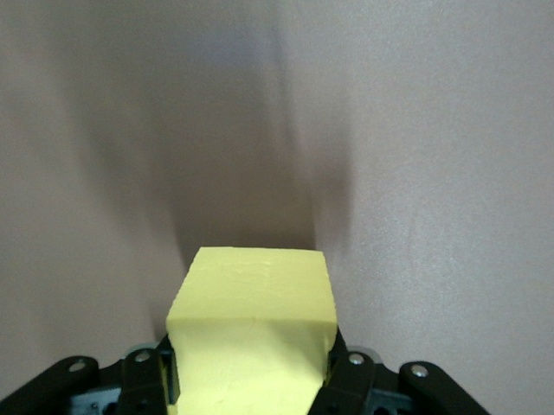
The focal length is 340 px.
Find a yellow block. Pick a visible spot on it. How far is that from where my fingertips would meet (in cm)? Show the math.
Where the fingertips would meet: at (258, 337), depth ≈ 16.4 cm
Yellow block: at (253, 316), depth ≈ 11.8 cm
Ahead = object depth - fingertip depth = 11.8 - 16.4 = -4.6 cm
Right of the fingertips ≈ 0.1 cm
Down from the fingertips ≈ -2.5 cm
Straight-line distance = √(ahead² + right² + down²) = √((-4.6)² + 0.1² + (-2.5)²) = 5.2 cm
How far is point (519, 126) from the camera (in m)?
0.153
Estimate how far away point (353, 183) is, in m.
0.170
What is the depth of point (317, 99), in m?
0.161
